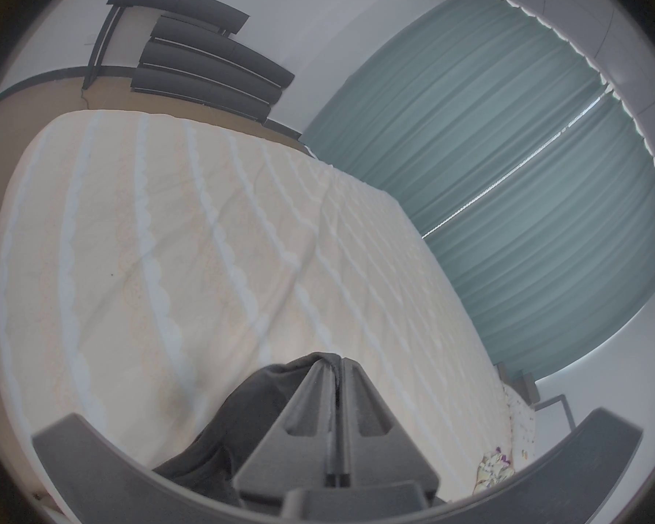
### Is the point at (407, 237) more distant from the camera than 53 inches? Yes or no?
No

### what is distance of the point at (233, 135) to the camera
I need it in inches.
The depth is 12.0 inches.

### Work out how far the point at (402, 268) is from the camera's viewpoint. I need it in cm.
Roughly 52.2 centimeters from the viewpoint.

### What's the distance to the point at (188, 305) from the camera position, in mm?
Its depth is about 138 millimeters.

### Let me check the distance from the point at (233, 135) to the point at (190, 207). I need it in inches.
Straight line: 8.6 inches.

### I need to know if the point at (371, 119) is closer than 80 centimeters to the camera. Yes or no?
No

